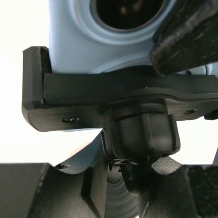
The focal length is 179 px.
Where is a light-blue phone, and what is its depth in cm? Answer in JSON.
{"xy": [113, 27], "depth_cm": 5.3}
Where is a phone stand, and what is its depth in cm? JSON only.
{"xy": [127, 91], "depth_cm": 6.7}
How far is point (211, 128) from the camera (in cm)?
29.8
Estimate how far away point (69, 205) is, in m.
0.051
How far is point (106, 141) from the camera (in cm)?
7.7
